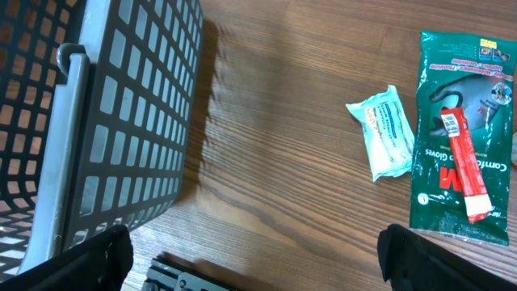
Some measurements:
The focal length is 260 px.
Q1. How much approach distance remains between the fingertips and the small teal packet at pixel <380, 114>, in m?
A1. 0.275 m

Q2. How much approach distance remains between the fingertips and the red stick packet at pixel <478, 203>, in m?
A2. 0.205 m

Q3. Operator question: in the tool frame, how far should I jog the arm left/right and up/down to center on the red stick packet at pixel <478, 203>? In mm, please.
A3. right: 291 mm and down: 147 mm

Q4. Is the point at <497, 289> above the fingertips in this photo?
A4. no

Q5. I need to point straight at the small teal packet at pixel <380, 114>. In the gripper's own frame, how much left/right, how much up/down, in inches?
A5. right: 6.6 in and down: 1.9 in

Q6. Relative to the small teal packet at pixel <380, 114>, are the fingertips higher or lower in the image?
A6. lower

